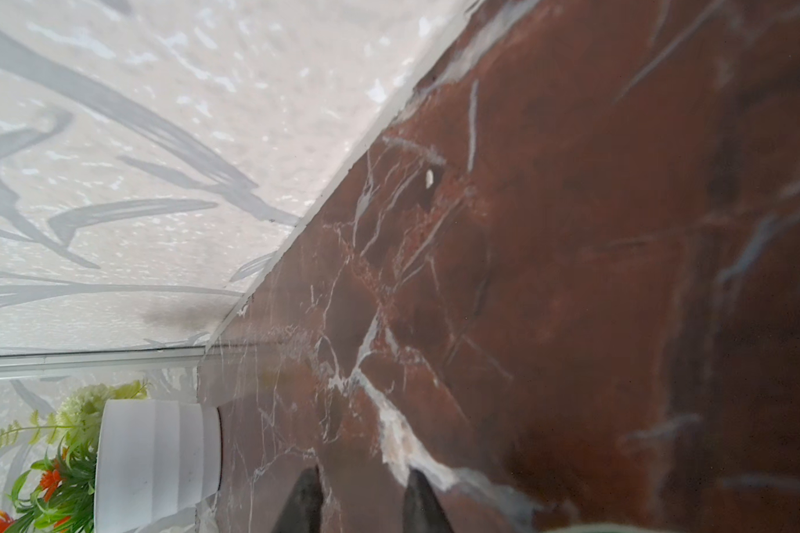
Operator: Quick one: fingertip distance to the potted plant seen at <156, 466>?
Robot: 15.3 in
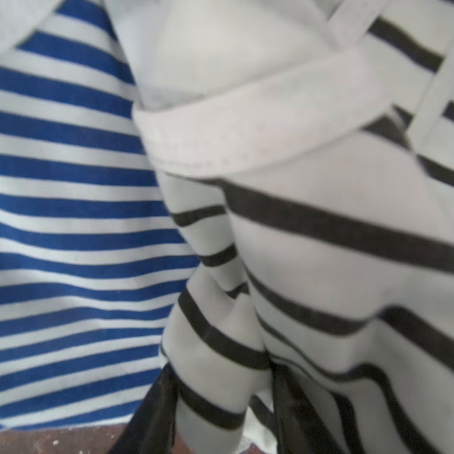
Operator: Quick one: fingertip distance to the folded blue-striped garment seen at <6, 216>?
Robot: 3.3 in
